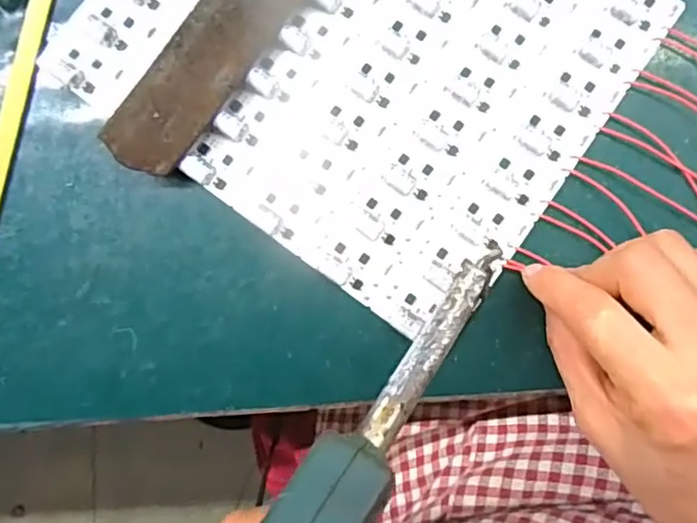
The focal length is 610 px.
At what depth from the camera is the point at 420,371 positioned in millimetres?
224

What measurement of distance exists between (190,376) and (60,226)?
9.4 cm

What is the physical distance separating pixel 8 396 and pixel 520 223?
0.823 feet

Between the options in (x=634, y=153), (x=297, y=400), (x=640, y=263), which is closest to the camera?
(x=640, y=263)

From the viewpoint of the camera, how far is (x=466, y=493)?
12.77 inches

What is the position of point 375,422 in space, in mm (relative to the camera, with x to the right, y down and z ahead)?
(10, 53, 215)

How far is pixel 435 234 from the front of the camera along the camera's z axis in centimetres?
28.4

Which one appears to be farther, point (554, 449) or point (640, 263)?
point (554, 449)

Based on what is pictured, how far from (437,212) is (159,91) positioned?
5.36 inches

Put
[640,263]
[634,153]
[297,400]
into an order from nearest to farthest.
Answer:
[640,263], [634,153], [297,400]

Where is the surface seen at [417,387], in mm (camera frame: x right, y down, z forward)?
(25, 43, 221)

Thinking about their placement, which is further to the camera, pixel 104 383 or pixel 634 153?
pixel 104 383

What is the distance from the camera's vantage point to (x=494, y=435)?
34.6 centimetres

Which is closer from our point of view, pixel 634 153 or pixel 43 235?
pixel 634 153

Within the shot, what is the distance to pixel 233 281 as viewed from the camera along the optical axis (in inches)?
11.64

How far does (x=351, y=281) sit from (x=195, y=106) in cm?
10.7

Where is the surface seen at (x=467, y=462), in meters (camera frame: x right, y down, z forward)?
(0.066, 0.106, 0.343)

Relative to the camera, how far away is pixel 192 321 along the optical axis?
29.8 centimetres

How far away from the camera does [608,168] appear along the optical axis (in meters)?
0.273

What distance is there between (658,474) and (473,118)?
0.163 meters

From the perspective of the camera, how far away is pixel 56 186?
0.305 meters

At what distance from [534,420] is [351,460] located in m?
0.177

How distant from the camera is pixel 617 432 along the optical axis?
0.237 metres
